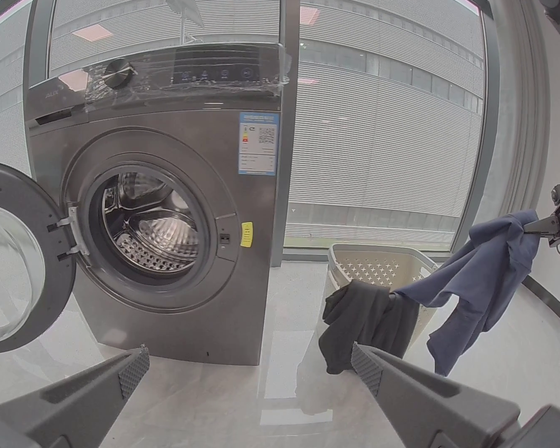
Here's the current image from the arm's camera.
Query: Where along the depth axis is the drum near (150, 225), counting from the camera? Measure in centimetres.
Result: 69.8 centimetres
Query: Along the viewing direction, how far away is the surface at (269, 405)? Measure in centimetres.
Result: 50.4 centimetres
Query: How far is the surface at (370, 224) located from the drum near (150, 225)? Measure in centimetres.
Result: 126.4 centimetres
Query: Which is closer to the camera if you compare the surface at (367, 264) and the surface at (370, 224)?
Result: The surface at (367, 264)
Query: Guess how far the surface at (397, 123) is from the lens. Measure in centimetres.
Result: 117.3 centimetres
